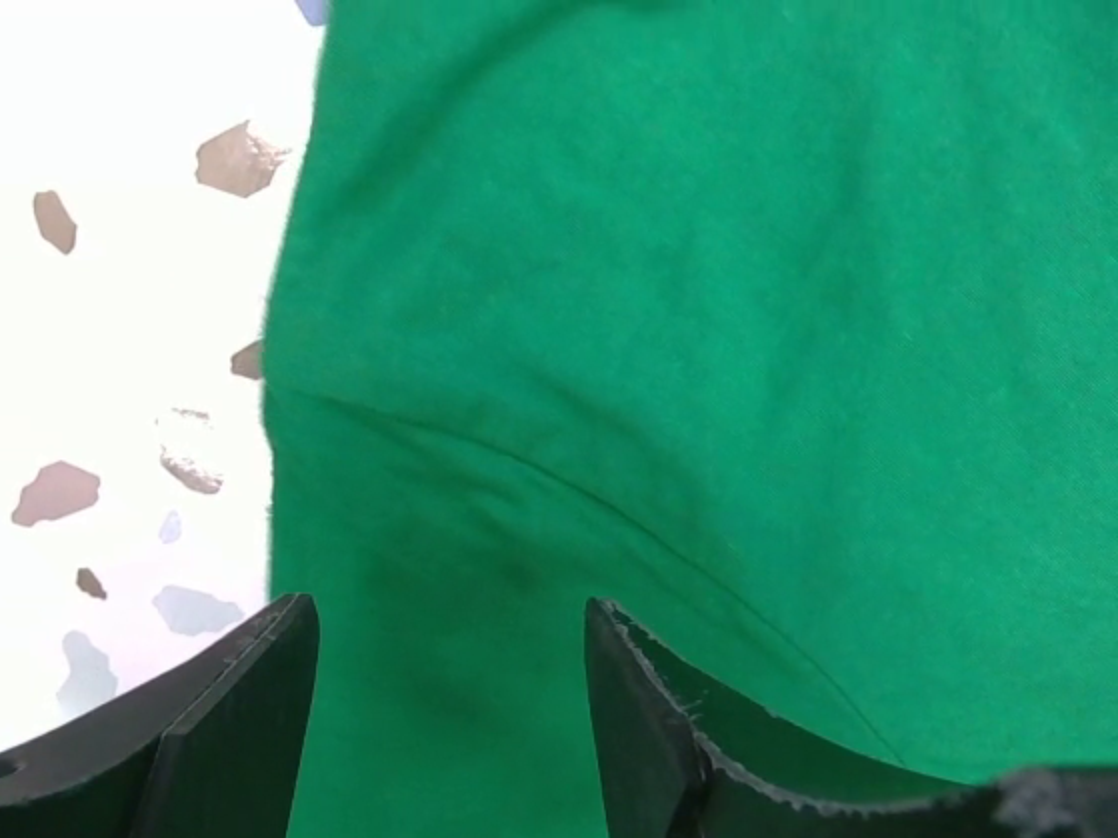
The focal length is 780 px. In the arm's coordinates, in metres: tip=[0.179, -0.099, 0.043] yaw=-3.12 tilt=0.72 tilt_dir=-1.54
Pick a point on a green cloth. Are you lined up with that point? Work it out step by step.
Green cloth: at (703, 311)
Spot straight below the gripper: (452, 587)
Offset right in the picture ~ 0.053 m
Offset up in the picture ~ 0.060 m
Picture right, in the arm's axes = (cos(yaw), sin(yaw)) = (cos(-3.12), sin(-3.12)) = (-1.000, -0.022)
Picture up, in the arm's axes = (-sin(yaw), cos(yaw)) = (0.022, -1.000)
Move = offset right * picture right + offset up * picture up = 0.053 * (-1.000, -0.022) + 0.060 * (0.022, -1.000) = (-0.052, -0.061) m
New position = tip + move = (0.179, -0.099) + (-0.052, -0.061) = (0.127, -0.160) m
Distance to move = sqrt((-0.052)**2 + (-0.061)**2) = 0.080 m
Lined up (within 0.02 m)? 0.080 >= 0.02, so no
